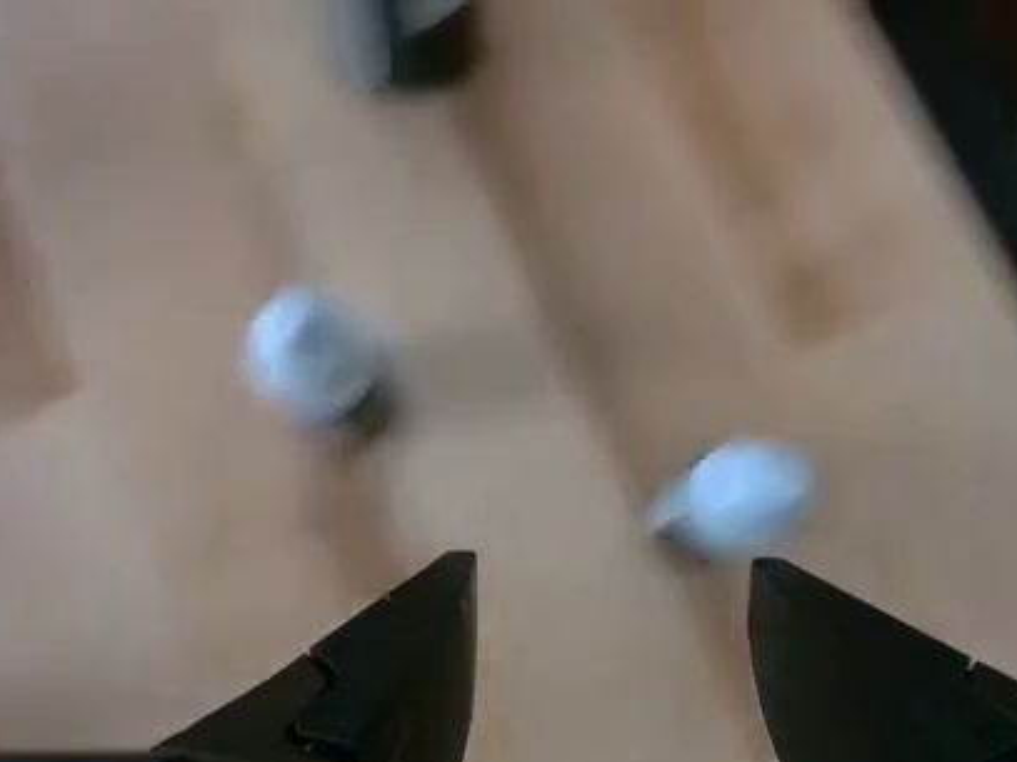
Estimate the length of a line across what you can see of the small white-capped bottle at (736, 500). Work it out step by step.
Actual size ≈ 1.7 cm
Edges: (699, 459), (774, 543)
Apparent size = sqrt((774 - 699)^2 + (543 - 459)^2) = 113 px
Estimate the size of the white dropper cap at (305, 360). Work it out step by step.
Actual size ≈ 1.7 cm
Edges: (267, 399), (350, 316)
Apparent size = sqrt((350 - 267)^2 + (399 - 316)^2) = 117 px
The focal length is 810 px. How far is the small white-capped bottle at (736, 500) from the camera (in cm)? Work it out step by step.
Depth = focal length * actual size / apparent size = 810 * 1.7 / 113 = 12.2 cm
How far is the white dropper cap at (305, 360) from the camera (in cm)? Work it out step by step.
Depth = focal length * actual size / apparent size = 810 * 1.7 / 117 = 11.8 cm
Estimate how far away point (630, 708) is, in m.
0.15
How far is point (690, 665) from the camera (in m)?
0.15
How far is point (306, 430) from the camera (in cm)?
15.7
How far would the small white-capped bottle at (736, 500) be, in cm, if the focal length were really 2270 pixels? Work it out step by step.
Depth = focal length * actual size / apparent size = 2270 * 1.7 / 113 = 34.2 cm
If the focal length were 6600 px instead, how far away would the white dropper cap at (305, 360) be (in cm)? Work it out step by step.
Depth = focal length * actual size / apparent size = 6600 * 1.7 / 117 = 95.9 cm
